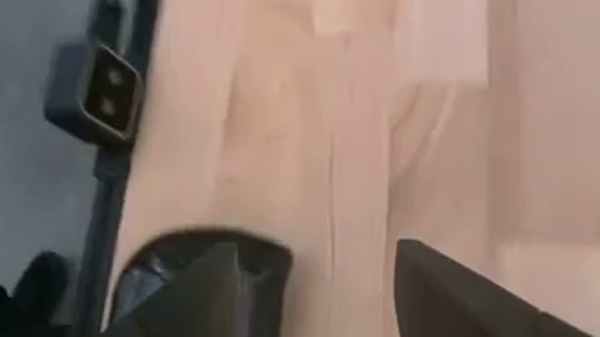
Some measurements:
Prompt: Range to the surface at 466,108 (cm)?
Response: 28.0

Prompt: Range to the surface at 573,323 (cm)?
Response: 23.9

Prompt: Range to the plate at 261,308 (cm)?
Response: 24.9

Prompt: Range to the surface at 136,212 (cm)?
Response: 30.3

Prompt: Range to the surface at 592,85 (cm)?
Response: 26.8

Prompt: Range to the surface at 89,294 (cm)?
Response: 28.5

